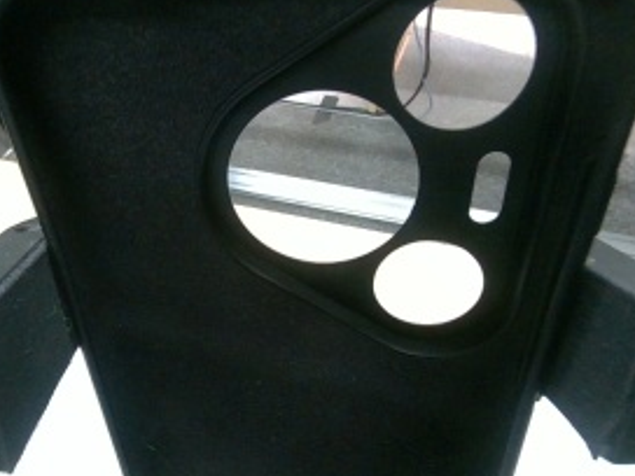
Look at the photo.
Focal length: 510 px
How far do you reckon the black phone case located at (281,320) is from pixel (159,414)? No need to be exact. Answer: 0.03 m.
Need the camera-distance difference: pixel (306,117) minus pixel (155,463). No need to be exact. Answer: 1.45 m.
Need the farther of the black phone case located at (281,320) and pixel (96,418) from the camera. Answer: Pixel (96,418).
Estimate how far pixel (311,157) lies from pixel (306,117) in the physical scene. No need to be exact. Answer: 0.18 m.
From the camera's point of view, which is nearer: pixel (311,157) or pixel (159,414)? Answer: Pixel (159,414).
